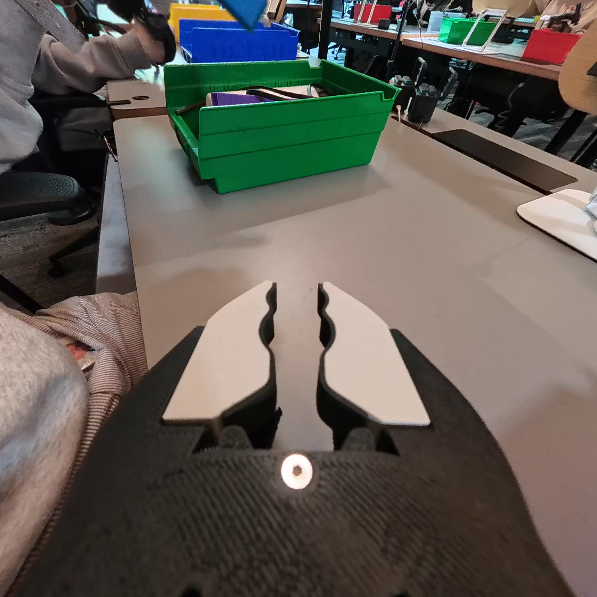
Compute the depth of the blue bin at (239, 43) in camera coordinates. Use mm.

633 millimetres

Compute the depth of the grey table at (420, 258) in camera coordinates. Use mm.

285 millimetres

Compute the depth of point (6, 373) in camera coordinates. Use mm.

186 millimetres

Compute the depth of point (507, 73) in camera coordinates. Use mm.

1362 millimetres

Compute the depth of point (320, 87) in camera coordinates. Use mm.

440 millimetres

